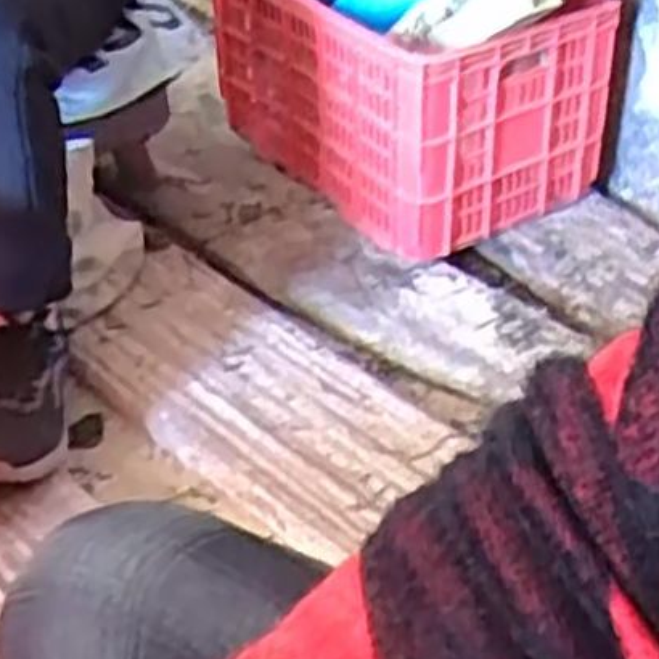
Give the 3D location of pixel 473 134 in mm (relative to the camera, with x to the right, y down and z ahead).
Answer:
(181, -246, 1455)

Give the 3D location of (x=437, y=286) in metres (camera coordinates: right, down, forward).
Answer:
(0.138, -0.054, 1.483)

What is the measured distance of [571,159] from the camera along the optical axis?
158.9 centimetres

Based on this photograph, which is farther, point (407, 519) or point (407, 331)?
point (407, 331)

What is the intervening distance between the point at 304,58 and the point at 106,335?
0.468 m

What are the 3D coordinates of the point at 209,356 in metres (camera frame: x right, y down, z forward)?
(-0.136, 0.029, 1.374)

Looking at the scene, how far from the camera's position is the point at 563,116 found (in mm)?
1540

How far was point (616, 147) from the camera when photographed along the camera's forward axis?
1660 millimetres

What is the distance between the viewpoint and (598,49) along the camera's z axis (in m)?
1.517

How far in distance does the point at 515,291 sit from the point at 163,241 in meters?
0.467

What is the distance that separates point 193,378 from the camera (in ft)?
4.407

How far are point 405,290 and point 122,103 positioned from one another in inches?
16.25

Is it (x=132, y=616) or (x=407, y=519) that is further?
(x=132, y=616)

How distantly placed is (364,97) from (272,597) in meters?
1.078

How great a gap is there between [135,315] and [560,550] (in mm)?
1076

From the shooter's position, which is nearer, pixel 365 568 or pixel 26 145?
pixel 365 568

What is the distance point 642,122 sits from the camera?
1647mm

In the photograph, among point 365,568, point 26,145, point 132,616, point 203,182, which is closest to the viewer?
point 365,568

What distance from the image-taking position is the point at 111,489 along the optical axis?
1.271 metres

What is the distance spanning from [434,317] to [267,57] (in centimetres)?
50.0

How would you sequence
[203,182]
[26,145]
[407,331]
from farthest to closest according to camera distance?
[203,182]
[407,331]
[26,145]

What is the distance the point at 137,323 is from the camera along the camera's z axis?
142.1cm

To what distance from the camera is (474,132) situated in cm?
145.5
